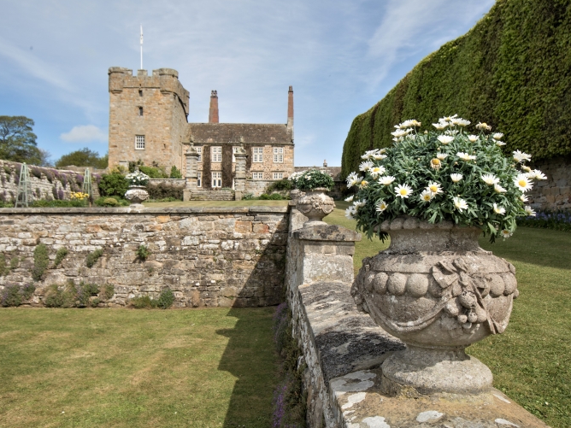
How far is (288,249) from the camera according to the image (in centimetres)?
969

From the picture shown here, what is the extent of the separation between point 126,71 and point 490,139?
1754 inches

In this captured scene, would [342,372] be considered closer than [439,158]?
No

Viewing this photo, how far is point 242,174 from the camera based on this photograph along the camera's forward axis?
1136 inches

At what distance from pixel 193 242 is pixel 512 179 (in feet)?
31.8

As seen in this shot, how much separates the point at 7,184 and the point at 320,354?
2621 cm

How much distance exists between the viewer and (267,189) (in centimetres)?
2992

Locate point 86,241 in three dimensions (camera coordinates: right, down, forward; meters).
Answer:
(-5.38, 0.74, 11.20)

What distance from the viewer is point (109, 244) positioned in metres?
11.1

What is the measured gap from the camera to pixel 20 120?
5634 cm

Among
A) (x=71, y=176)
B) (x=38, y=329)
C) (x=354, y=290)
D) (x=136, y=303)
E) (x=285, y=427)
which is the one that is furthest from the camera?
(x=71, y=176)

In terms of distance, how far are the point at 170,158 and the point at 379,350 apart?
4148 cm

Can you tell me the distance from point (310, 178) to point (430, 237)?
332 inches

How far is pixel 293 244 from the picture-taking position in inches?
299

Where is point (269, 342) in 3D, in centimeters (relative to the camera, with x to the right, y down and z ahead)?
(-29, 237, 752)

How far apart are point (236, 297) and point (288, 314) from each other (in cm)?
342

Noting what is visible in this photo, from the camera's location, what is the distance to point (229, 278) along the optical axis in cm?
1092

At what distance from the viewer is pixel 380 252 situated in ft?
6.93

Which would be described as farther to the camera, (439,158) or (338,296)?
(338,296)

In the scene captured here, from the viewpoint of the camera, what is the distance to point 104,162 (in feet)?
248

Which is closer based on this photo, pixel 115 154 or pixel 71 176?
pixel 71 176

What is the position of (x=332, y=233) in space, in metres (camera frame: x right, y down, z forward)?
(0.58, 0.25, 5.11)

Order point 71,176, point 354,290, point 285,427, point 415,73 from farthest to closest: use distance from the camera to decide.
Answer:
point 71,176
point 415,73
point 285,427
point 354,290
